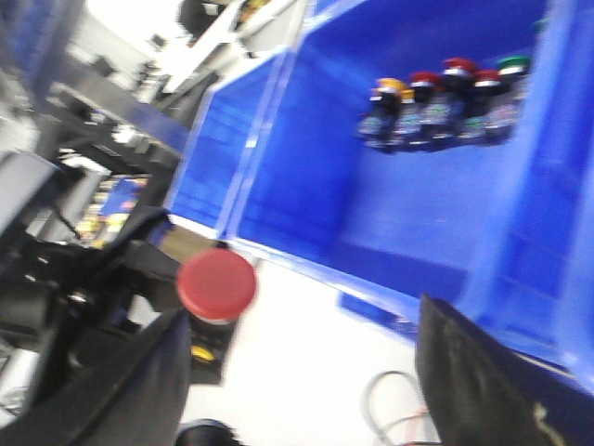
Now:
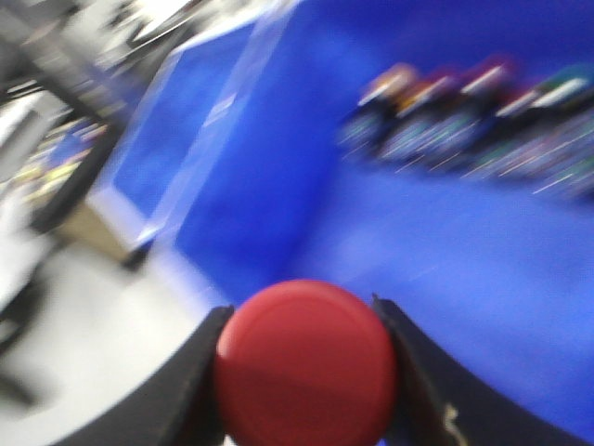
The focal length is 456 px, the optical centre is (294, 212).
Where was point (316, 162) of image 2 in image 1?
[339, 158]
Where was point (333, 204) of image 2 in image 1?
[358, 189]
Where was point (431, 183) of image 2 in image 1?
[430, 155]
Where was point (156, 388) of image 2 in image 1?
on the gripper
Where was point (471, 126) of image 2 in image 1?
[447, 104]
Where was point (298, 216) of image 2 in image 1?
[331, 204]
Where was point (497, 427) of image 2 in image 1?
on the gripper
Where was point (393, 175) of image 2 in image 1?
[401, 155]
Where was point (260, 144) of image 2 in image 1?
[292, 149]
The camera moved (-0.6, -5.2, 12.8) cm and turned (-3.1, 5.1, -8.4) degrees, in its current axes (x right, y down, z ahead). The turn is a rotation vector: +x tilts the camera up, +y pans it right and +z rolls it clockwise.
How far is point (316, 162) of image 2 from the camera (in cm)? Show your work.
In image 1: (339, 158)
Lens distortion: small
Corrected for the turn = (339, 158) rotated by (3.1, -5.1, 8.4) degrees = (308, 137)
Parallax in y = 137 - 162 = -25 px
Pixels from centre = 137 - 212 = -75 px
Depth = (focal length × move down - pixels from centre × move ahead) / parallax = (456 × (-5.2) - (-75) × 12.8) / (-25) = (-2371.2 - (-960)) / (-25) = -1411.2 / (-25) = 56.4 cm
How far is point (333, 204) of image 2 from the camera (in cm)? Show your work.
In image 1: (358, 189)
Lens distortion: small
Corrected for the turn = (358, 189) rotated by (3.1, -5.1, 8.4) degrees = (322, 171)
Parallax in y = 171 - 204 = -33 px
Pixels from centre = 171 - 212 = -41 px
Depth = (focal length × move down - pixels from centre × move ahead) / parallax = (456 × (-5.2) - (-41) × 12.8) / (-33) = (-2371.2 - (-524.8)) / (-33) = -1846.4 / (-33) = 56.0 cm
